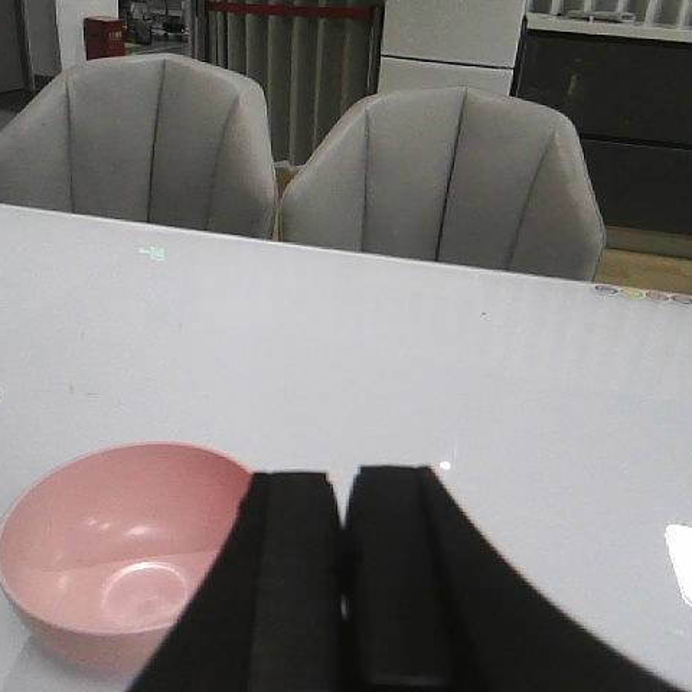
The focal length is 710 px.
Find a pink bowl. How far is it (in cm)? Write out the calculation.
Position in the image: (107, 547)
Opposite edges: (44, 643), (169, 442)
Size in the image = sqrt((169 - 44)**2 + (643 - 442)**2) = 237 px
Actual size ~ 12.9 cm
Depth = focal length * actual size / size in the image = 710 * 12.9 / 237 = 38.6 cm
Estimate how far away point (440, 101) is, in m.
1.135
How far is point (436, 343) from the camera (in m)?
0.683
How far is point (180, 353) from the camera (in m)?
0.634
